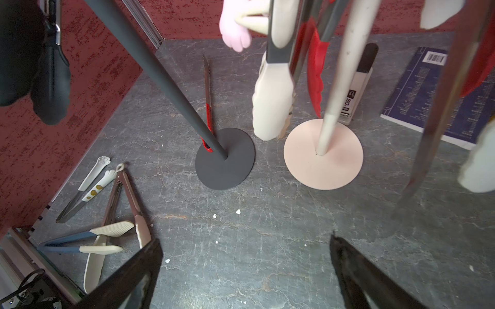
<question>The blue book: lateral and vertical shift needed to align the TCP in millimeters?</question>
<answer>Right 296mm / up 8mm</answer>
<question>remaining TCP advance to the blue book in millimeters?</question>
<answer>258mm</answer>
